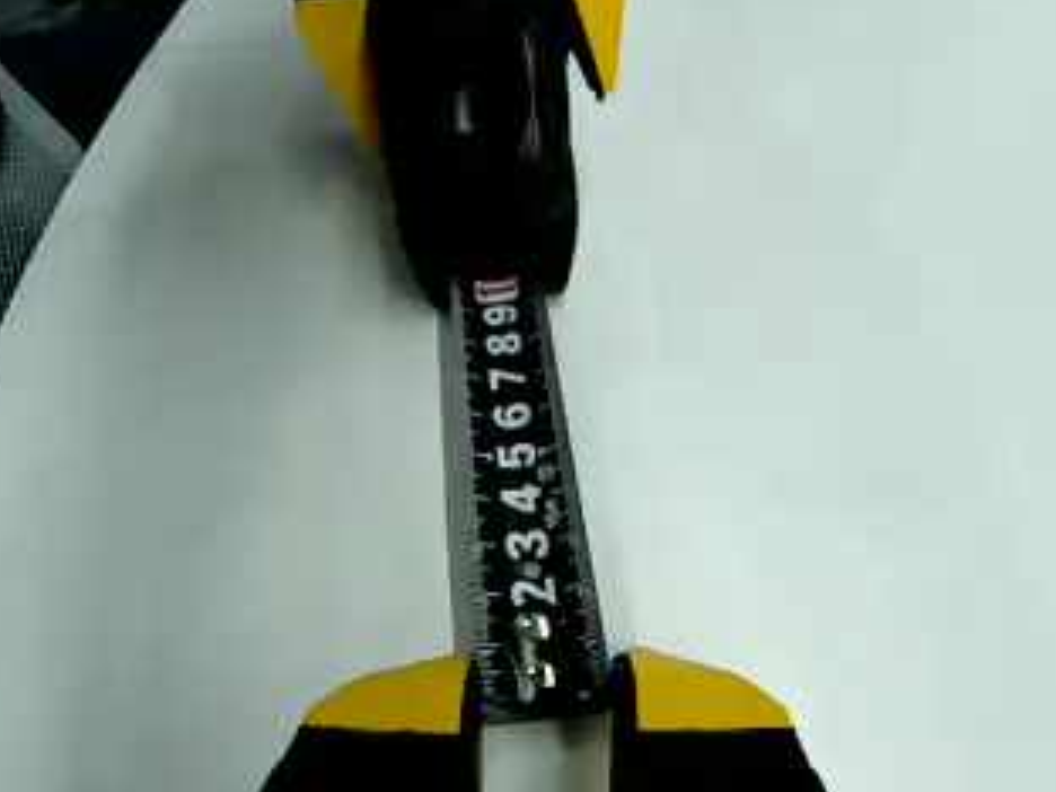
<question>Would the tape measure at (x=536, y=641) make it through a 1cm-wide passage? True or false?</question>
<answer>false</answer>
